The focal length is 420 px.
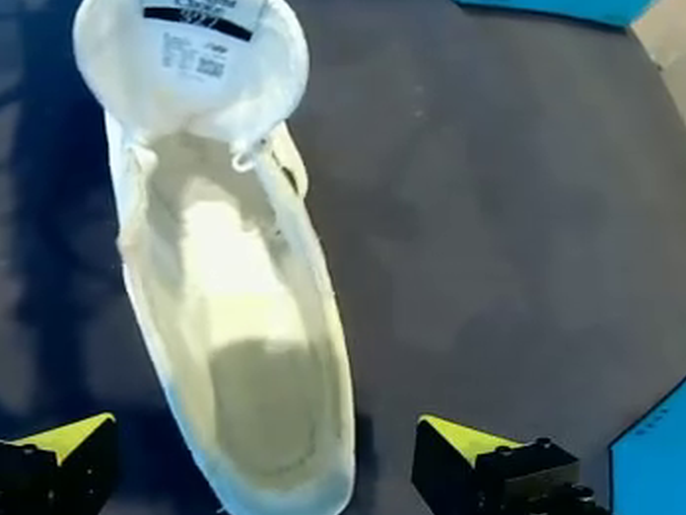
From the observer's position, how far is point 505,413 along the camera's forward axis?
258 millimetres

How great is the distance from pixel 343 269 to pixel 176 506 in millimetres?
180

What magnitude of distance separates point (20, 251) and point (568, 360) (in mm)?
398

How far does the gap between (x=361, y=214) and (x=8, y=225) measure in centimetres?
24.2

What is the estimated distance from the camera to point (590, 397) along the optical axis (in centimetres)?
27.5

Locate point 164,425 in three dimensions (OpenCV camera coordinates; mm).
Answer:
(-102, 99, 213)

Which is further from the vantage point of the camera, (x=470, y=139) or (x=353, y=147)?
(x=470, y=139)

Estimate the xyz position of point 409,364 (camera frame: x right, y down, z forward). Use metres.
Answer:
(0.042, 0.065, 0.251)

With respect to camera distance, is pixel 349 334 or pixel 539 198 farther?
pixel 539 198

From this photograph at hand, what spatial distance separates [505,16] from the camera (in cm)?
34.5

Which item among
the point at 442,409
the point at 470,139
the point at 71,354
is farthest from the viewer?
the point at 470,139

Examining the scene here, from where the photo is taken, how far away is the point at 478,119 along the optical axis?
11.94 inches

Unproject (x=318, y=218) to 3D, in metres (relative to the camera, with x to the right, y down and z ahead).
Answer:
(-0.015, -0.025, 0.259)

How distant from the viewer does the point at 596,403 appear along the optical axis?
10.84 inches

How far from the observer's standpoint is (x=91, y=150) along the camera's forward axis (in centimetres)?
23.9

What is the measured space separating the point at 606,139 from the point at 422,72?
200 mm

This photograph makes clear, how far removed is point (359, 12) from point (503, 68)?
134 mm

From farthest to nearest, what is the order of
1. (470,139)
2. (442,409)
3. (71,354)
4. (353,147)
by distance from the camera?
(470,139) > (353,147) > (442,409) > (71,354)

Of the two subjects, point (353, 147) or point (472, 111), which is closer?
point (353, 147)

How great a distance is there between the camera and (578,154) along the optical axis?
1.053ft

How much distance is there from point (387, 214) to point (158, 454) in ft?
0.68

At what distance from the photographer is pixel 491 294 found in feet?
0.90

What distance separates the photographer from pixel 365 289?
0.838ft
